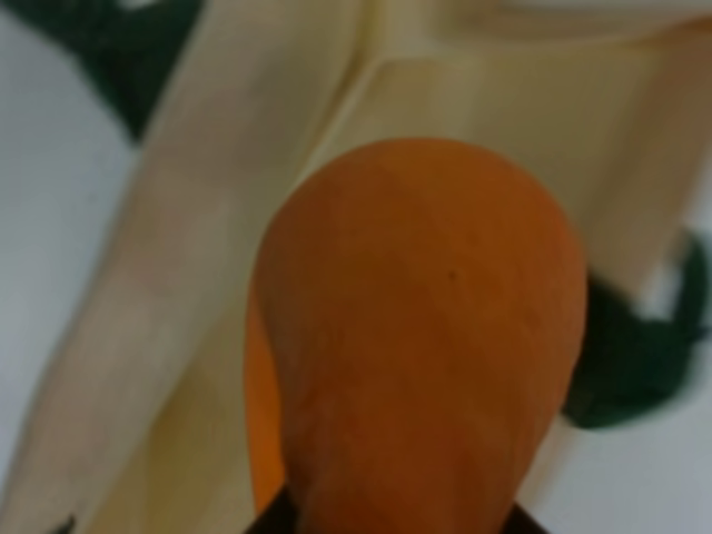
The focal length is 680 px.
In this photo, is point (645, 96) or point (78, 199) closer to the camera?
point (645, 96)

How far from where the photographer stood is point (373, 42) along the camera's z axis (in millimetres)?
304

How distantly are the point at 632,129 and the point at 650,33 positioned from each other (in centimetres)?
3.9

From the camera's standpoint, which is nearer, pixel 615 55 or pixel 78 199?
pixel 615 55

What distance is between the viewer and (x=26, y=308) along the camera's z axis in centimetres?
35.1

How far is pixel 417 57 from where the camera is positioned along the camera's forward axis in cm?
30.2

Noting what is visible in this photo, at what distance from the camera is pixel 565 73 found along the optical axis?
28.7 cm

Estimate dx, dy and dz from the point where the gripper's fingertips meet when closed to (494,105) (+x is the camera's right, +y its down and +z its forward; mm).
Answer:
(56, -100, 174)

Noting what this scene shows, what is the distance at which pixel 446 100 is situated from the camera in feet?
0.982

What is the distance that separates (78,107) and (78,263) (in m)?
0.078

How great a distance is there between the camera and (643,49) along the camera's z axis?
282 mm

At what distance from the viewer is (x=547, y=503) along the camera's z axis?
315mm

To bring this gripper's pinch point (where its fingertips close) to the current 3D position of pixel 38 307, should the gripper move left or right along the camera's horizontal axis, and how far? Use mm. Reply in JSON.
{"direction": "left", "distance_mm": 165}

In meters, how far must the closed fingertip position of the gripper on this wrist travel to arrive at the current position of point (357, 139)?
0.208

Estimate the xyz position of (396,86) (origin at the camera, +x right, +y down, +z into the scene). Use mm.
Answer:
(17, -81, 303)

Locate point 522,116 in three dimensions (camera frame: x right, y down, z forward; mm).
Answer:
(70, -65, 291)

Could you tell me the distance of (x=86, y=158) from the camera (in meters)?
0.339

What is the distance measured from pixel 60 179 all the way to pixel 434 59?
0.640 feet

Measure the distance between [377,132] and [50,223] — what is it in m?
0.175

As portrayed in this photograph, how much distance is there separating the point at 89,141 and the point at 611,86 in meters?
0.244

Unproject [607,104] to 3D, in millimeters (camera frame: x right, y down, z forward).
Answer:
(104, -68, 285)

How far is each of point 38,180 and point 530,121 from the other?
0.245m

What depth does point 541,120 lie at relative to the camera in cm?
28.9

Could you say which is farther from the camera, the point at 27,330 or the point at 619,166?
the point at 27,330
